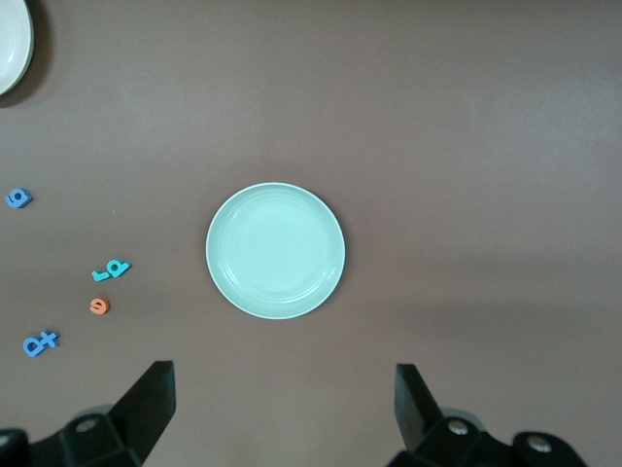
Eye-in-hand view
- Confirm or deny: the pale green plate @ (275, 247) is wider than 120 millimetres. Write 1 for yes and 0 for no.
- 1
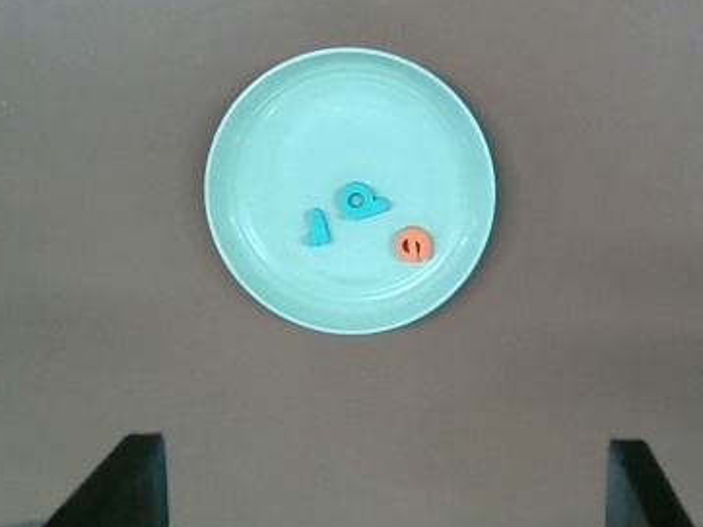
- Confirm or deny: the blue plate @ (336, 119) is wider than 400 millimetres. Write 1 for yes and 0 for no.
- 0
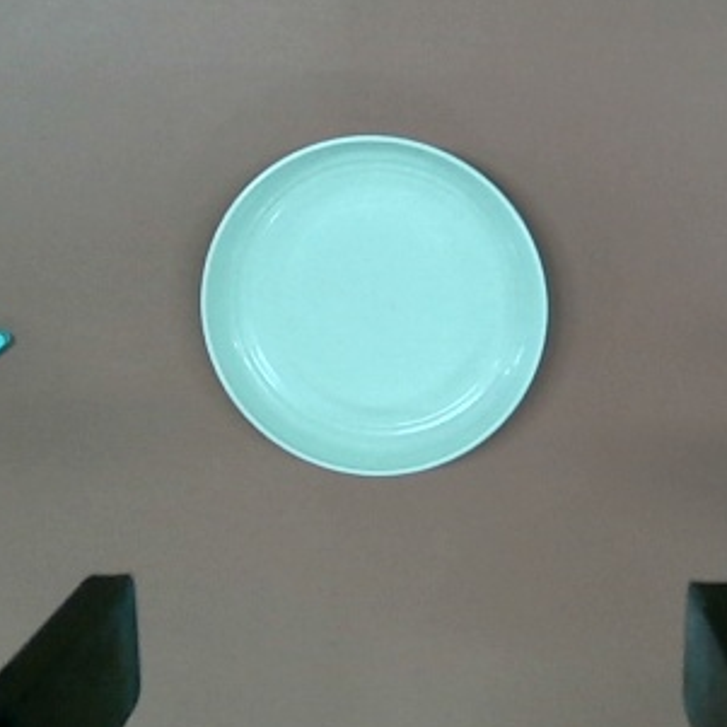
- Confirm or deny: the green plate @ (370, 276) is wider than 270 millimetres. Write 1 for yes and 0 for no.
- 0
